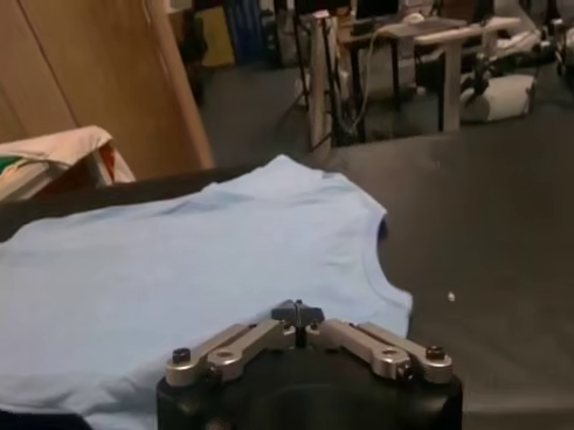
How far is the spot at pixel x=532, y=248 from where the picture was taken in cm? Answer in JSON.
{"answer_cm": 29.2}
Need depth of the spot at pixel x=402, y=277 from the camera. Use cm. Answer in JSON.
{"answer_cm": 28.8}
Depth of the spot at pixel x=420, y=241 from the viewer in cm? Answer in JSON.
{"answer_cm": 31.4}
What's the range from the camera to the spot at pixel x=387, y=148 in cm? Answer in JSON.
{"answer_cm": 42.6}
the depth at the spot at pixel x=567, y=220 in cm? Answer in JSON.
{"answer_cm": 30.9}
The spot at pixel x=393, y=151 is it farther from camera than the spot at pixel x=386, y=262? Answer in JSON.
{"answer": true}
